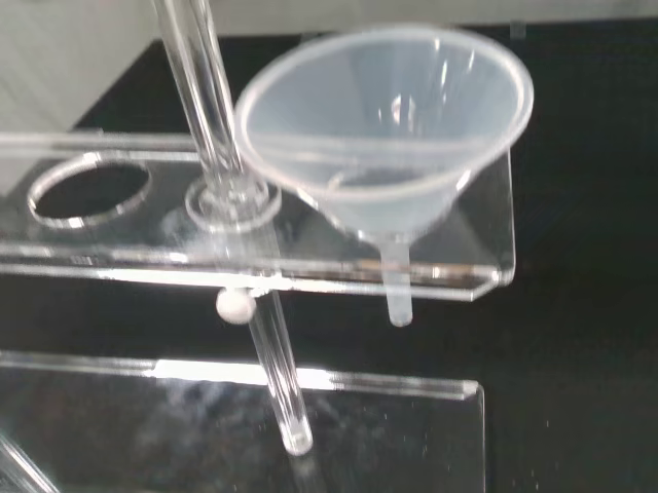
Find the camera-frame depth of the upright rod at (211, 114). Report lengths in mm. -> Depth: 204 millimeters.
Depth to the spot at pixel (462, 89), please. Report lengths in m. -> Depth: 0.207 meters.
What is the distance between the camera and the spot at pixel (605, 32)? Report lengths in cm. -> The camera is 68.7 centimeters from the spot at pixel (605, 32).
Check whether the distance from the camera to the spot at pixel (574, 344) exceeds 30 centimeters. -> yes
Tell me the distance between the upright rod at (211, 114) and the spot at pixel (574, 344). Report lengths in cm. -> They're about 27.3 centimeters apart.
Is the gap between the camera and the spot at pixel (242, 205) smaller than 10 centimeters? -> no
